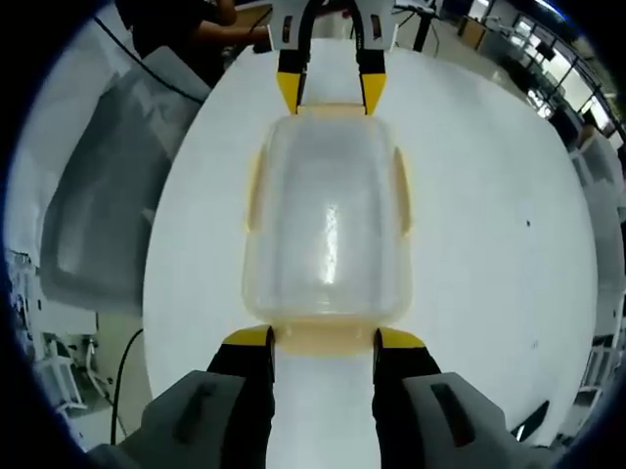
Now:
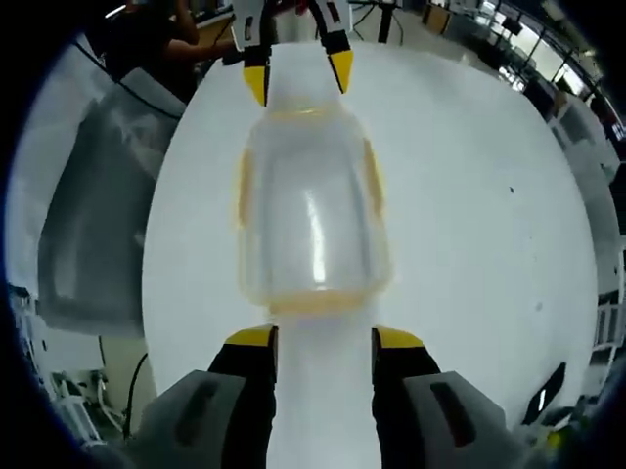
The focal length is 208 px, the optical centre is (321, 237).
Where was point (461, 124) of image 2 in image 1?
[491, 149]
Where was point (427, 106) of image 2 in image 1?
[461, 126]
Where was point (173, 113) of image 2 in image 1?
[196, 97]
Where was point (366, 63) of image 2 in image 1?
[400, 71]
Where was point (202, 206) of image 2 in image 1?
[215, 201]
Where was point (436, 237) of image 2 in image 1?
[453, 268]
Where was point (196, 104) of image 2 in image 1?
[221, 89]
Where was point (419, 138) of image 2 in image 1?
[449, 159]
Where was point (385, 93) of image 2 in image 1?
[420, 105]
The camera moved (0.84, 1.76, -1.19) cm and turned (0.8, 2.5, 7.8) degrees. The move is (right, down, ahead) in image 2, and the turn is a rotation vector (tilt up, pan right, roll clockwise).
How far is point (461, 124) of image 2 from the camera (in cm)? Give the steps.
Same point in image 1: (491, 149)
Lens distortion: too large to triangulate
Estimated depth ≈ 27.1 cm
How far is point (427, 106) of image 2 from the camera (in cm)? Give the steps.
Same point in image 1: (461, 126)
Lens distortion: too large to triangulate
Estimated depth ≈ 27.9 cm
